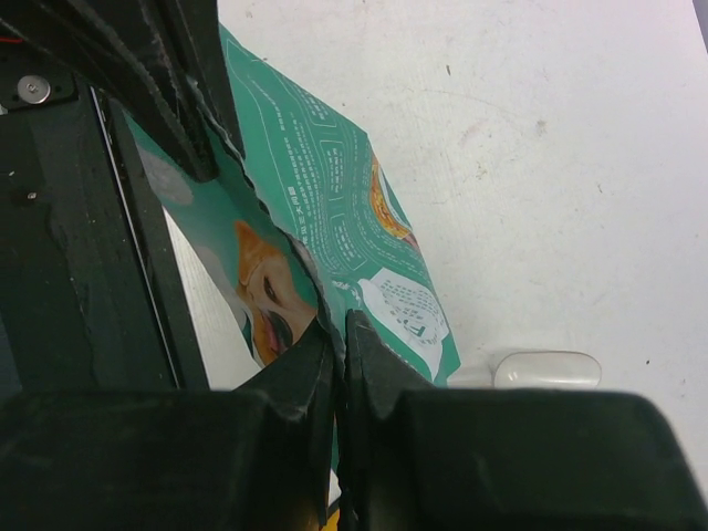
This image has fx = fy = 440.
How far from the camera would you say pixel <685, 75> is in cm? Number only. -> 54.5
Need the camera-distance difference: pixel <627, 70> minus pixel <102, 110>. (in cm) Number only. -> 8.9
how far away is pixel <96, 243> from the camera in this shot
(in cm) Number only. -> 43.7
